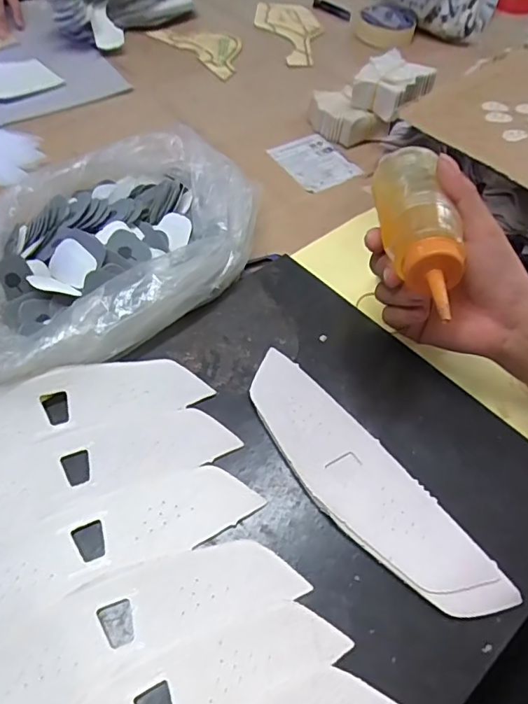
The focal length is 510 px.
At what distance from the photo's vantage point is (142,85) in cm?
65.2

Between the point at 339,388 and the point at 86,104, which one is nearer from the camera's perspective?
the point at 339,388

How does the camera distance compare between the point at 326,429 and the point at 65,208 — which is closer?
the point at 326,429

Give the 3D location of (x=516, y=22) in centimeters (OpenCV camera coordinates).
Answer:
(36.7, -48.0, 75.6)

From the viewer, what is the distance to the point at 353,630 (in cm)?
28.0

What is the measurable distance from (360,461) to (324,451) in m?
0.025

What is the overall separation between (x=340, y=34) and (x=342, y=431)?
63.9 centimetres

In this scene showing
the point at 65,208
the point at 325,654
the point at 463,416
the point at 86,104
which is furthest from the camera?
the point at 86,104

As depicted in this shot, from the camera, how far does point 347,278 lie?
45.4 centimetres

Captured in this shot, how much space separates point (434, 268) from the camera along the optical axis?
0.301 m

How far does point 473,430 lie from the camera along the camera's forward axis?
1.171ft

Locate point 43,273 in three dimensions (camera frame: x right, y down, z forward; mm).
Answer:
(-174, -61, 406)

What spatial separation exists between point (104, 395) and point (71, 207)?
0.201 meters

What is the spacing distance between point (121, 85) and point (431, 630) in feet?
2.226

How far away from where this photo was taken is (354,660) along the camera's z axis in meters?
0.270

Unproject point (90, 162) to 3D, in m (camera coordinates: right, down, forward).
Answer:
(-0.156, -0.170, 0.466)

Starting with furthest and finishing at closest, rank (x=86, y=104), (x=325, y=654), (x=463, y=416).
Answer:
1. (x=86, y=104)
2. (x=463, y=416)
3. (x=325, y=654)

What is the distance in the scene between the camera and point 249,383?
1.215 ft

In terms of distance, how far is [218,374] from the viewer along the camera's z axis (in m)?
0.375

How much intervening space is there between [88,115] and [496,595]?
2.097 feet

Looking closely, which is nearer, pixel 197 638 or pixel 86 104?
pixel 197 638

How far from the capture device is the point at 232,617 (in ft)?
0.916

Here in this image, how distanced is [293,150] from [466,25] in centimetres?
38.8
